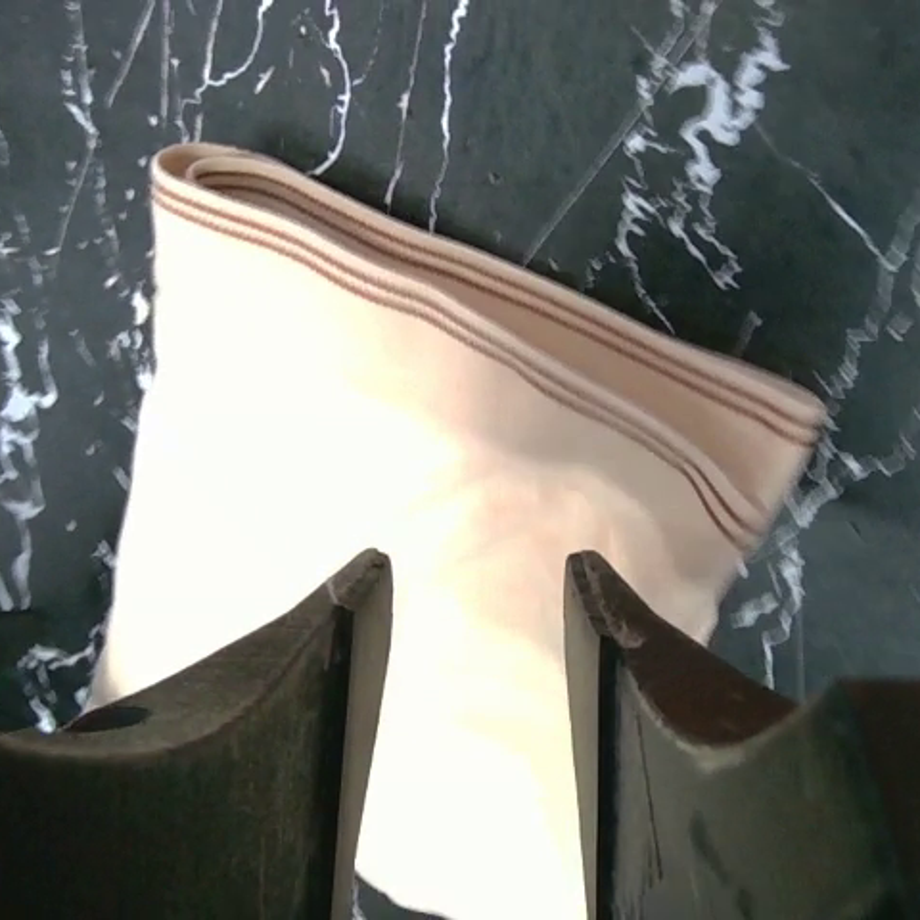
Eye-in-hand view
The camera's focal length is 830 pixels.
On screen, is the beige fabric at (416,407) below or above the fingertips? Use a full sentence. The beige fabric at (416,407) appears above the fingertips in the picture.
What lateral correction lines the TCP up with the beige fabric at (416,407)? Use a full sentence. Centering the tool tip on the beige fabric calls for a sideways translation of 14 mm to the left.
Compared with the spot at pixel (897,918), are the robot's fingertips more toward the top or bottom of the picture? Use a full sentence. The robot's fingertips are nearer the top of the picture than the spot at pixel (897,918).
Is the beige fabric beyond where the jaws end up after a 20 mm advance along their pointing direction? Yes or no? Yes.
